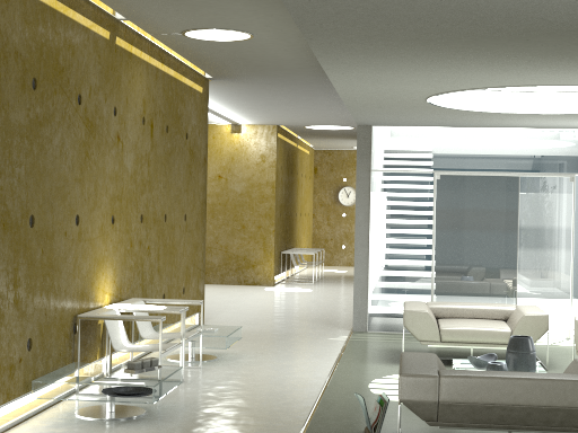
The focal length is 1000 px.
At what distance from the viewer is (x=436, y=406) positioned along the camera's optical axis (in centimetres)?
618

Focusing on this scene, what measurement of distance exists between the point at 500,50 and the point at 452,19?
114cm

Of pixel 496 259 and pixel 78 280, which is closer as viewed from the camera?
pixel 78 280

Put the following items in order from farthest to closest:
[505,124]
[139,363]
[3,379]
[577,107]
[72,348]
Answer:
[505,124], [577,107], [72,348], [139,363], [3,379]

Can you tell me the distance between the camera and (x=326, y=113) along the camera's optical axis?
58.3 ft

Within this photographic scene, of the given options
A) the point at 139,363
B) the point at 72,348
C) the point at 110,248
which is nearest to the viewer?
the point at 139,363

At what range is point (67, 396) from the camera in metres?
7.32

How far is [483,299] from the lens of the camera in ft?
42.1

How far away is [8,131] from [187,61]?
557 cm

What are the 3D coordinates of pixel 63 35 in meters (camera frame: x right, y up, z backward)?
(-1.77, 1.42, -7.91)

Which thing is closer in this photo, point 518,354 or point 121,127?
point 518,354

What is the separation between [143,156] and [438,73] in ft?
11.7

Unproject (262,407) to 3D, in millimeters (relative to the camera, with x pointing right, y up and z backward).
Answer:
(-210, -1518, -7939)

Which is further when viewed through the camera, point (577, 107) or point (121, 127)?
point (577, 107)

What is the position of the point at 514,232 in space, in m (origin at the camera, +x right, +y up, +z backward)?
(2.89, -0.21, -12.78)

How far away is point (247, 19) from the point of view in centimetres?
914

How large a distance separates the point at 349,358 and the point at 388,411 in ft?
9.21

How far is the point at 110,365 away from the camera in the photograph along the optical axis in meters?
8.00

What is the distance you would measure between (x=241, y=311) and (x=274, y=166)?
18.7 ft

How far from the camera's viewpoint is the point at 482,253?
12838 millimetres

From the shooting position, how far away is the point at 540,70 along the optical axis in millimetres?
7733

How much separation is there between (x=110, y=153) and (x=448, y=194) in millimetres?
5235

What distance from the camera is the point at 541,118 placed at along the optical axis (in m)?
11.6
